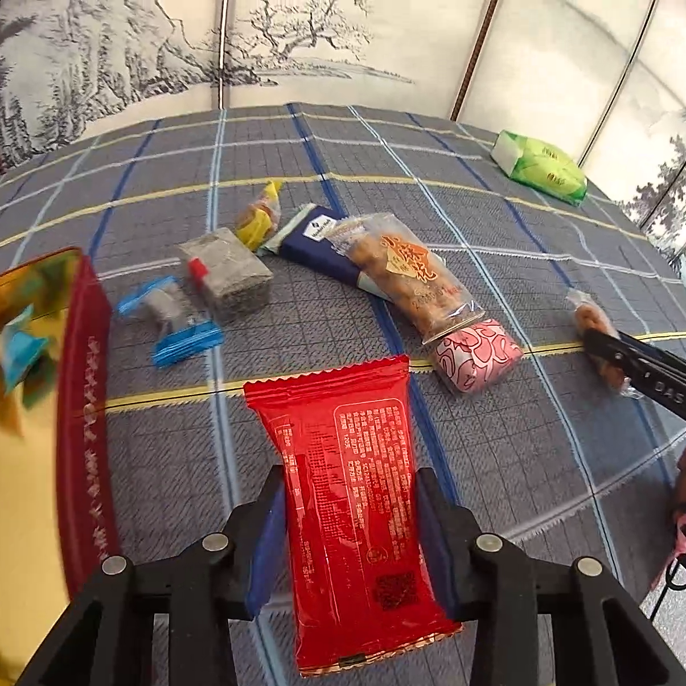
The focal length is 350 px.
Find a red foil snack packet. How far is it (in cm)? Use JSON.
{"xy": [350, 490], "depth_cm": 11.0}
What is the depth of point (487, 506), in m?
0.167
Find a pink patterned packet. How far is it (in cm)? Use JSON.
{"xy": [476, 356], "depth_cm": 18.2}
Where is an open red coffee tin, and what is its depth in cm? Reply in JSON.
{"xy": [83, 410], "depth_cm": 12.6}
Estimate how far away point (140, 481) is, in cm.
14.4
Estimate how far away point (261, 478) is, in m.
0.157
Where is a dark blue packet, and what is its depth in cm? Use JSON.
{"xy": [316, 242], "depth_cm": 22.1}
